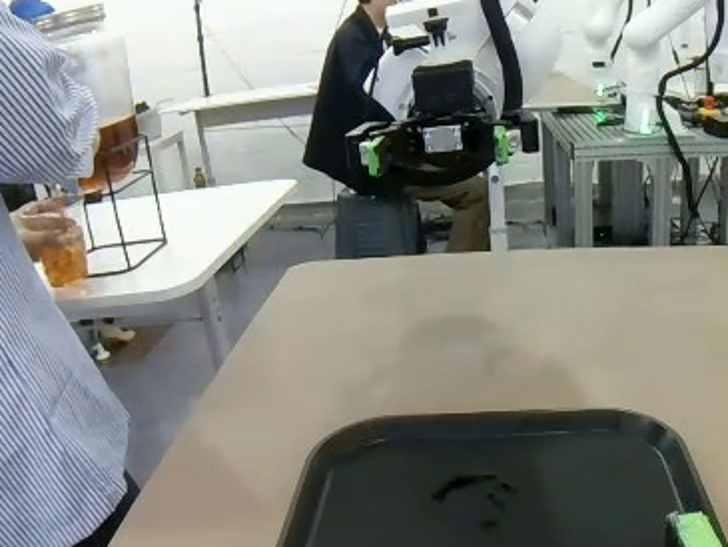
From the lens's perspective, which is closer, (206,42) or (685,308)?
(685,308)

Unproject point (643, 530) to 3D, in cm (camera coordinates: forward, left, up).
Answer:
(39.6, -16.9, -15.6)

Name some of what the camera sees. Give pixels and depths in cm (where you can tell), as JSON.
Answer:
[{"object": "tray", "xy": [609, 504], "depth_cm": 42.3}, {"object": "jar", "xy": [100, 82]}, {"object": "cup", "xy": [60, 252]}]

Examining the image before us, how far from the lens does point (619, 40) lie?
8.180ft

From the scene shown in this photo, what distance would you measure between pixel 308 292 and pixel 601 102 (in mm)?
2286

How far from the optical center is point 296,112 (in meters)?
3.465

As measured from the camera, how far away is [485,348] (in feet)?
2.126

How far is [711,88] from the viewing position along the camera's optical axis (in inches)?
102.48

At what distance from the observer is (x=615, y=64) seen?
2.727 m

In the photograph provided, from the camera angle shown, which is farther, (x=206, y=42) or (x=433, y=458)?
(x=206, y=42)

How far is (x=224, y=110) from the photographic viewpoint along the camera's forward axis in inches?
134.18

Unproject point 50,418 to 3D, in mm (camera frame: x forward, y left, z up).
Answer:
(503, 239, -102)

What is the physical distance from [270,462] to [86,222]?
89.4cm

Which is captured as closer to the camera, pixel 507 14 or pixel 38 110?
pixel 38 110

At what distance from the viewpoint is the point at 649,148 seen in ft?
7.330

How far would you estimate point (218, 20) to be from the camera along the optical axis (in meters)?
3.881

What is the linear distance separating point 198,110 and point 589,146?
1.948 m

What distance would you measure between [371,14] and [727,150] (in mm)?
1270
